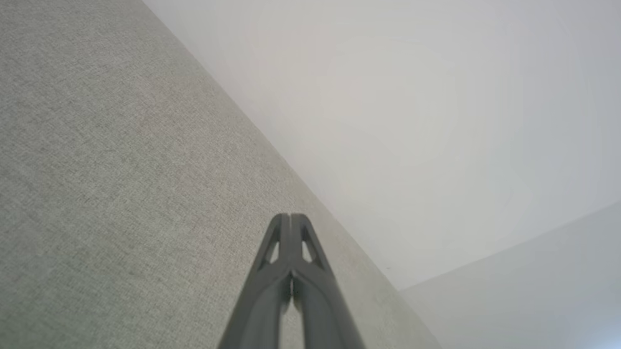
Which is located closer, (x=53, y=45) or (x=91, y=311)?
(x=91, y=311)

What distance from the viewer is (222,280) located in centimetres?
22.7

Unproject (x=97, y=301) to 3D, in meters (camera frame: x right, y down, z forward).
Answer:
(-0.115, 0.069, 0.157)

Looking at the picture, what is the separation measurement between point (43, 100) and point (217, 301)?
0.180 m

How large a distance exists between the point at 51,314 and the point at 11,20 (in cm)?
21.2

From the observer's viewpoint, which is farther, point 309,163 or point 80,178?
point 309,163

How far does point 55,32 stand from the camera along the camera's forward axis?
0.226 metres

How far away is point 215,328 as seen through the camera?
8.00 inches

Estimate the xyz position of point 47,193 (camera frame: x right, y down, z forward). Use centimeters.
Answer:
(-14.9, 1.1, 16.1)

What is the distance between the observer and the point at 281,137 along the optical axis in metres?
0.629

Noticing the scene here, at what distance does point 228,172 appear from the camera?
0.305 metres

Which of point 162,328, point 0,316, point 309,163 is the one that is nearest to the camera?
point 0,316

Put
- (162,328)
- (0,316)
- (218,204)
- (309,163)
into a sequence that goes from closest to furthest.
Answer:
(0,316) < (162,328) < (218,204) < (309,163)

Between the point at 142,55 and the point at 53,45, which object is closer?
the point at 53,45

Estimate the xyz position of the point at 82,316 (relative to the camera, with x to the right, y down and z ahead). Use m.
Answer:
(-0.117, 0.074, 0.148)

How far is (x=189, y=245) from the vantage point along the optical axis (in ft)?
0.723

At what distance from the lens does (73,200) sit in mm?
171

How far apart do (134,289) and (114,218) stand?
0.047 meters

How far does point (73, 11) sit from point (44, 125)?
149 millimetres

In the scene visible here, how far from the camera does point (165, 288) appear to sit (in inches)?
7.45

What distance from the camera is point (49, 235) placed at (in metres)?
0.152

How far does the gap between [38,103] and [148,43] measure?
17.5cm

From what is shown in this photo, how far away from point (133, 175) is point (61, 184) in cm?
4.8
